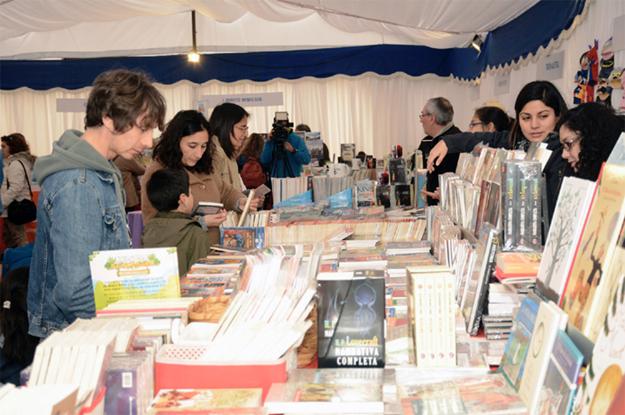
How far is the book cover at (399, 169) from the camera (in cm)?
539.8
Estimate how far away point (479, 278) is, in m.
1.925
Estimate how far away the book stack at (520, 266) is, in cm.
176.4
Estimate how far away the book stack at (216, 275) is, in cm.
256.6
